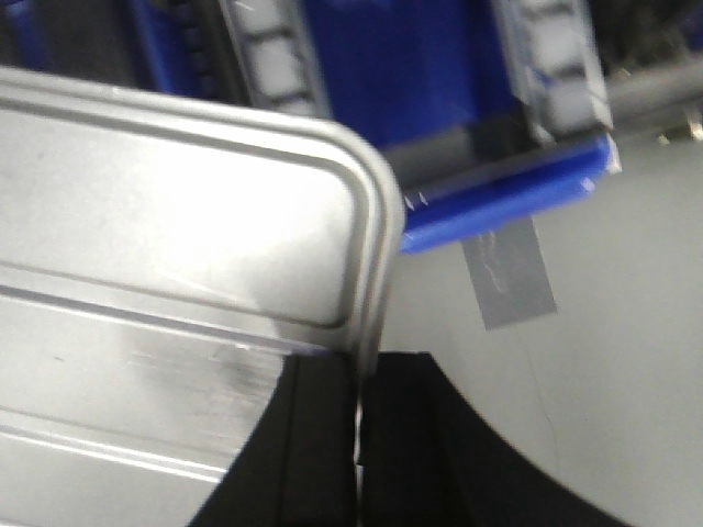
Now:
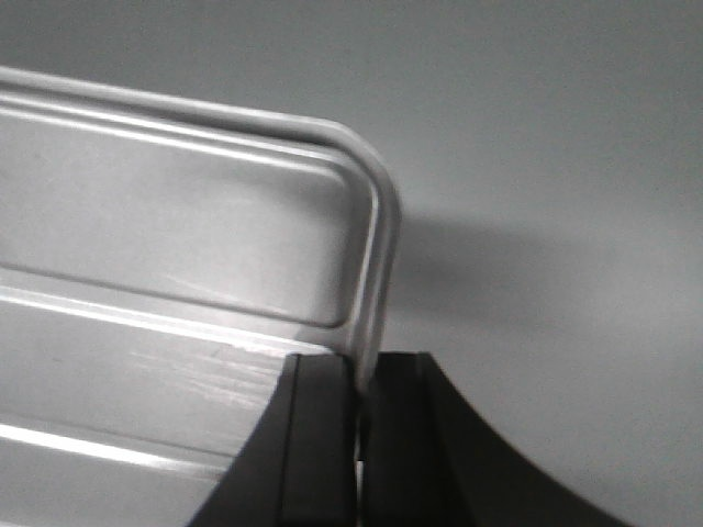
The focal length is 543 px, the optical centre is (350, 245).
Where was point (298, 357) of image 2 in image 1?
[298, 358]
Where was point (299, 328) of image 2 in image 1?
[298, 329]
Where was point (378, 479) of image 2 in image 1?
on the gripper
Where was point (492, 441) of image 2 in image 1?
on the gripper
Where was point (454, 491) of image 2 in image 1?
on the gripper
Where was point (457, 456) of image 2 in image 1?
on the gripper
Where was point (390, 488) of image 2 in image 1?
on the gripper
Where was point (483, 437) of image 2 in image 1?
on the gripper
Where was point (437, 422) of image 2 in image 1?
on the gripper
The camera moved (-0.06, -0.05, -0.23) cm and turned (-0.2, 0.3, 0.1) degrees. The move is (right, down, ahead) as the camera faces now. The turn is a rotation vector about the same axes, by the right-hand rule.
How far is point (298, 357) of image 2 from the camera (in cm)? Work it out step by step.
Same point in image 1: (298, 358)
Lens distortion: small
Without the rotation = (298, 358) rotated by (0.2, -0.3, -0.1) degrees = (295, 356)
Parallax in x = 295 - 298 = -3 px, too small to triangulate
Depth by eye ~ 11.1 cm
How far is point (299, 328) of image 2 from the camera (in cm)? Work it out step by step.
Same point in image 1: (298, 329)
Lens distortion: small
Without the rotation = (298, 329) rotated by (0.2, -0.3, -0.1) degrees = (295, 327)
Parallax in x = 295 - 299 = -4 px, too small to triangulate
Depth by eye ~ 15.2 cm
